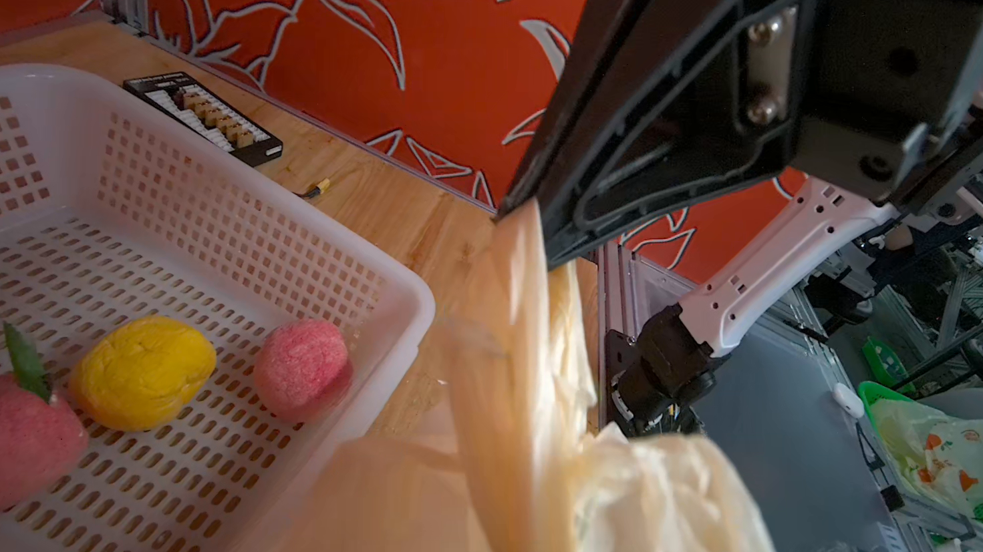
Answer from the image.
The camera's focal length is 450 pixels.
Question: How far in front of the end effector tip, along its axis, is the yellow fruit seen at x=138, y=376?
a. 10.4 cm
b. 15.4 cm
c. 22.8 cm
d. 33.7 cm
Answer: b.

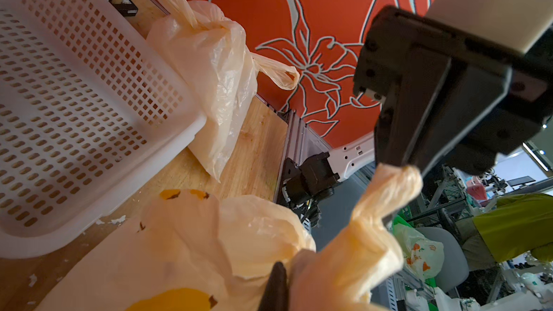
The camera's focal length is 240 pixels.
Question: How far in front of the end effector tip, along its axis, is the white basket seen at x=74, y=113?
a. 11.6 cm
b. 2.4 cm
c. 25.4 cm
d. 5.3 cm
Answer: c.

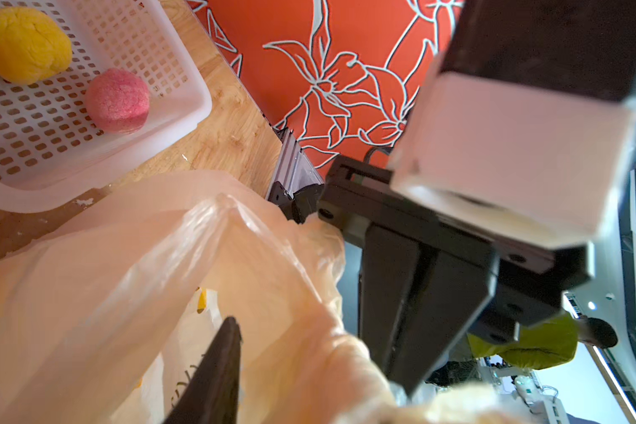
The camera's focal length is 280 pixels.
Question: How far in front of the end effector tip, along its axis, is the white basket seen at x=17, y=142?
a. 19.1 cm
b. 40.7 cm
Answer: a.

